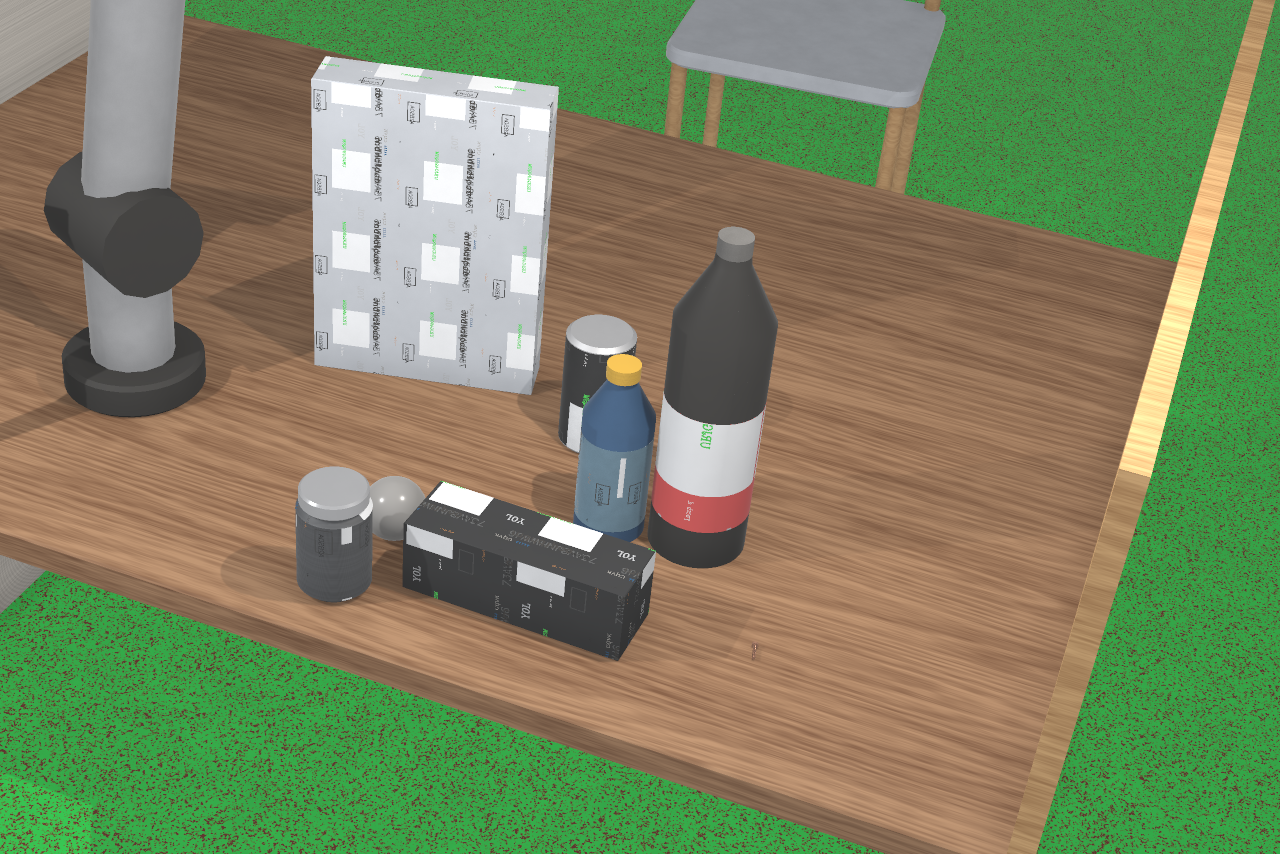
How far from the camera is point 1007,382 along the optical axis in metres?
1.956

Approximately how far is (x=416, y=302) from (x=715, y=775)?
0.591 metres

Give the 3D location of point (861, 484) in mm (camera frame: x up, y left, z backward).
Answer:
(-55, -210, -1786)

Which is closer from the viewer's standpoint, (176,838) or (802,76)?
(176,838)

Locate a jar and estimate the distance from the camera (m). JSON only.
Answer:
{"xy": [334, 534], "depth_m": 1.532}

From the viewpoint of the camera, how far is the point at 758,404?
5.185ft

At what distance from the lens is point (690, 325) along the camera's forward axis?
1.537m

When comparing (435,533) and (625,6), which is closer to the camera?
(435,533)

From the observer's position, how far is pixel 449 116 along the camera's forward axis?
1.696 m

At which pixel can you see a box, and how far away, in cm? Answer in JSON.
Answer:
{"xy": [430, 223], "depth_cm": 176.1}

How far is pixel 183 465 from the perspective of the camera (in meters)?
1.716

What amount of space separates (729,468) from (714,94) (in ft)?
7.058

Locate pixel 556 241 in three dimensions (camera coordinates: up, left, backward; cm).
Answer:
(20.8, 9.4, -211.3)

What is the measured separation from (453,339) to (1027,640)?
61.8 centimetres

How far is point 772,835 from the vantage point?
237.0cm

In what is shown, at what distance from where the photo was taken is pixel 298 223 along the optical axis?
6.873 feet

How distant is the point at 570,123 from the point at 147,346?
0.770 metres

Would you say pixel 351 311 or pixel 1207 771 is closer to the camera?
pixel 351 311

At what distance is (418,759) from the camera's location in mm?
2423
